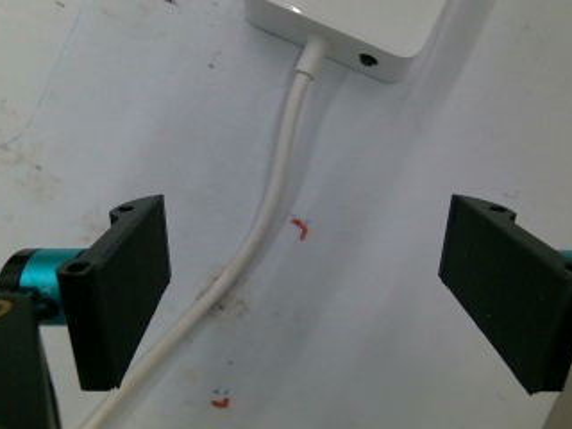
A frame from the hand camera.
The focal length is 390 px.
Query: Looking at this photo, what's the depth of the power strip at pixel [358, 29]? No need to be exact.
Result: 16 cm
Query: Estimate the real-world distance between the surface at [351, 81] and the power strip at pixel [358, 29]. No need to be exact.
Result: 3 cm
Query: Does the gap between the lens and the surface at [108, 88] exceed 50 cm?
Result: No
Query: What's the camera depth reading for the surface at [295, 129]? No need to be exact.
Result: 18 cm
Query: Can you tell if the surface at [538, 33] is more than 32 cm away from the camera?
Result: No
